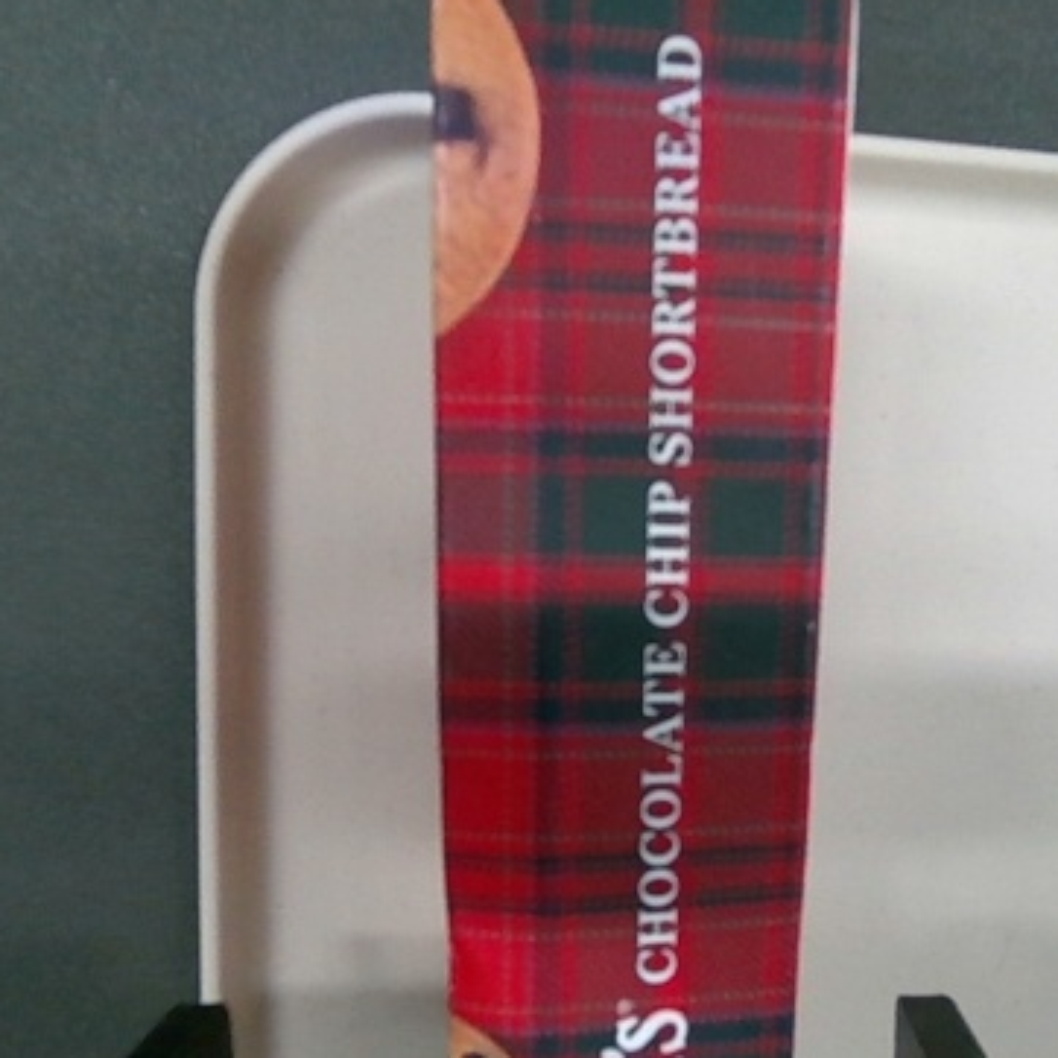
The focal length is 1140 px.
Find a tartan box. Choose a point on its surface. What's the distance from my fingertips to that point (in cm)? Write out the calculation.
Where the fingertips would meet: at (555, 1004), depth: about 16.3 cm
Tartan box: at (641, 97), depth: about 10.3 cm
Forward = object depth - fingertip depth = 10.3 - 16.3 = -6.0 cm
Right of the fingertips: about 1.2 cm
Down from the fingertips: about -10.2 cm
Distance = sqrt(forward^2 + right^2 + down^2) = sqrt((-6.0)^2 + 1.2^2 + (-10.2)^2) = 11.9 cm
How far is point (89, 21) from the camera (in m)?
0.17
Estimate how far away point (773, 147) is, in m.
0.11
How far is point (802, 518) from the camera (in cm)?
11.4
